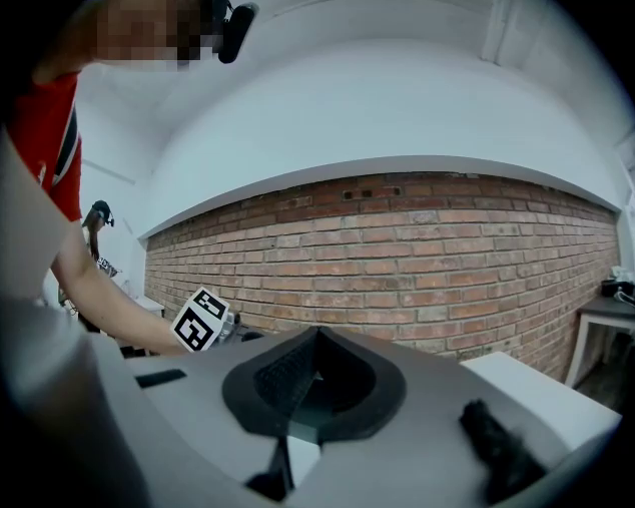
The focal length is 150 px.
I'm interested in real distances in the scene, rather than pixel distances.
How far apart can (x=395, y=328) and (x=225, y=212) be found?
3.290 feet

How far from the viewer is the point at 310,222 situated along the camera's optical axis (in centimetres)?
61.6

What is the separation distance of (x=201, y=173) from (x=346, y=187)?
0.863 metres

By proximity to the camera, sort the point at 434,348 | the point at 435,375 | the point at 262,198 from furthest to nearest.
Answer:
the point at 262,198 → the point at 434,348 → the point at 435,375

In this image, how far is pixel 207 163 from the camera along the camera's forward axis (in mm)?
723

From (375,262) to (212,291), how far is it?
2.778 feet

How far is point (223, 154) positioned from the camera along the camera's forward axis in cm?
68.0

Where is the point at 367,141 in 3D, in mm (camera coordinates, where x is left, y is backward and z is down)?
(-173, -442, -391)

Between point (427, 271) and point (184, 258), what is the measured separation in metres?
1.401

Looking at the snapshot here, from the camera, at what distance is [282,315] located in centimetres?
59.9

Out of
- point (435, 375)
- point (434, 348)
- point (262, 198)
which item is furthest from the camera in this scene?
point (262, 198)

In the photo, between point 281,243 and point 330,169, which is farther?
point 281,243

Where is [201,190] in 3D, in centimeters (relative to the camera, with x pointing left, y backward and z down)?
(64.9, -69.1, -35.3)

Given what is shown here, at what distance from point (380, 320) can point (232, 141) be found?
3.725 ft

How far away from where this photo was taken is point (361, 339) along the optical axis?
9.1 centimetres

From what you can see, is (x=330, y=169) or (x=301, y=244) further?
(x=301, y=244)

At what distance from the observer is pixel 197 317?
0.171 m

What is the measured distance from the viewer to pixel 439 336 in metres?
0.413

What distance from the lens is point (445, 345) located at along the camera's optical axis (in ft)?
1.309

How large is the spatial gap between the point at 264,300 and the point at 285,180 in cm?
51.2

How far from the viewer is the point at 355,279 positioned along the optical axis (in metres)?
0.533

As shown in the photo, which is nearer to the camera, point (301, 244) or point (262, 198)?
point (301, 244)

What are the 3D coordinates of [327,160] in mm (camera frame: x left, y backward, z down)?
(-33, -475, -323)
